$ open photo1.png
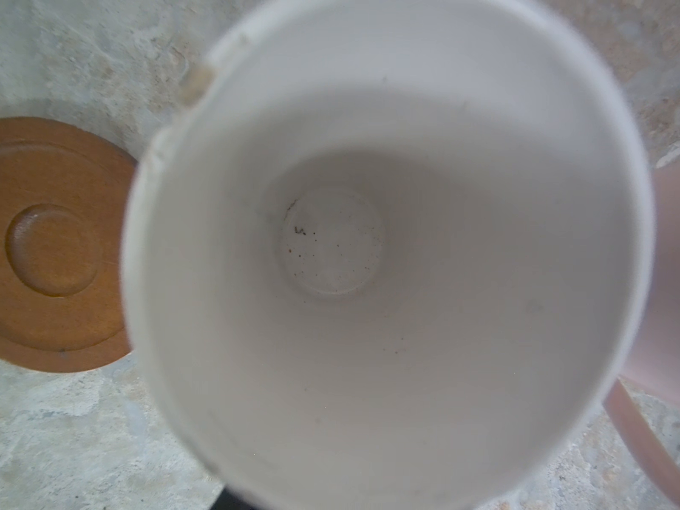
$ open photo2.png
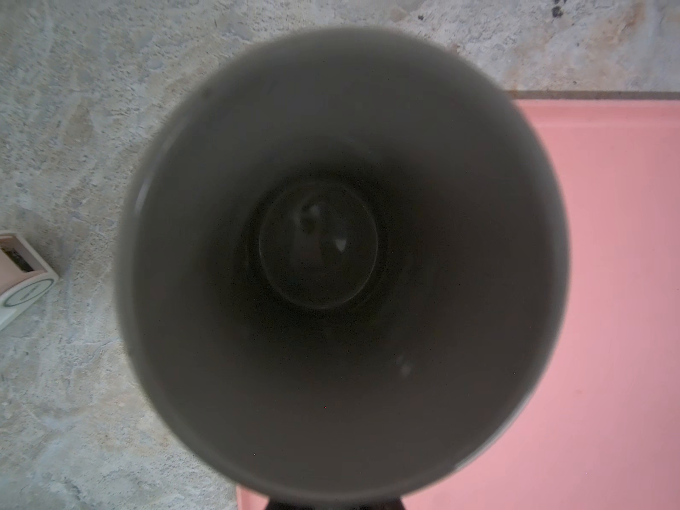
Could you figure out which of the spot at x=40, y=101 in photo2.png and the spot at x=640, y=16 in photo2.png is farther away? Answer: spot at x=640, y=16 in photo2.png
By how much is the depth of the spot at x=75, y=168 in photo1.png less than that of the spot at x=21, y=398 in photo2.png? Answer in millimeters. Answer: 28
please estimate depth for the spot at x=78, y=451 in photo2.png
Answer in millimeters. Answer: 161
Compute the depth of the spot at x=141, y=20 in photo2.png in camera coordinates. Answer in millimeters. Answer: 141
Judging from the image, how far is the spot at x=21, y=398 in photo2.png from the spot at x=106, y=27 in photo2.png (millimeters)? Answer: 194
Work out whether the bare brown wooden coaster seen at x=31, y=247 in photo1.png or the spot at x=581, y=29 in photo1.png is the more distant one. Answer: spot at x=581, y=29 in photo1.png
